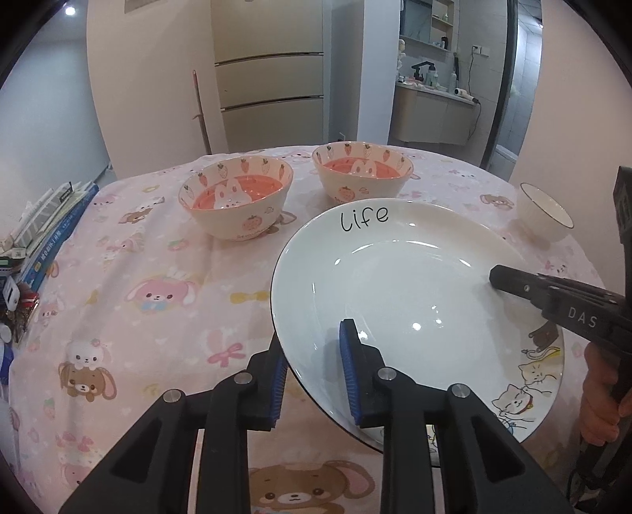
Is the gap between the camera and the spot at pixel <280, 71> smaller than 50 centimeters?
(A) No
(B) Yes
A
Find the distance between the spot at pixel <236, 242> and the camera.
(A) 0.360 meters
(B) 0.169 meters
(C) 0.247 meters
C
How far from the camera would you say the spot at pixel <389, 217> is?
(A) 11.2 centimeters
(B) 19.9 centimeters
B
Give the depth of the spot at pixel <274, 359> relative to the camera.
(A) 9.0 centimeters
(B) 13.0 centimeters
A
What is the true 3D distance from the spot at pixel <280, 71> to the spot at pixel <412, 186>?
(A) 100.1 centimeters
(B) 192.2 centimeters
A
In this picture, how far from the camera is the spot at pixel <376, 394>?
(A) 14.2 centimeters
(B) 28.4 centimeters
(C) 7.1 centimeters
C
